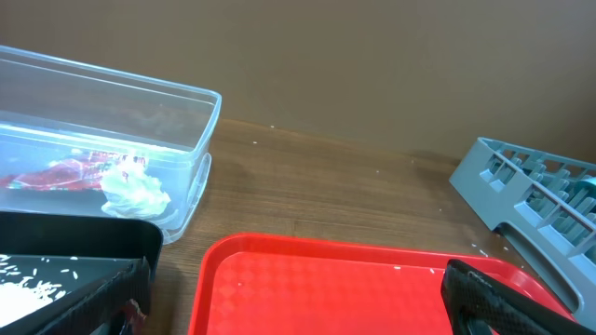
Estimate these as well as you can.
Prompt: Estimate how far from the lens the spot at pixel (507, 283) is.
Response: 38.1 cm.

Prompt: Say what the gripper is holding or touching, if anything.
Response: The gripper doesn't appear to be holding anything.

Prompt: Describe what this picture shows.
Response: A wooden surface holds a red tray, a black tray, a clear plastic bin with some crumpled items inside and a grey slotted rack, with dark gripper fingers at the bottom edges.

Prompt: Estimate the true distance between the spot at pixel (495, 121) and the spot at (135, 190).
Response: 71.0 cm.

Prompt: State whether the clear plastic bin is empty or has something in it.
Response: It has some crumpled red and whitish items in it.

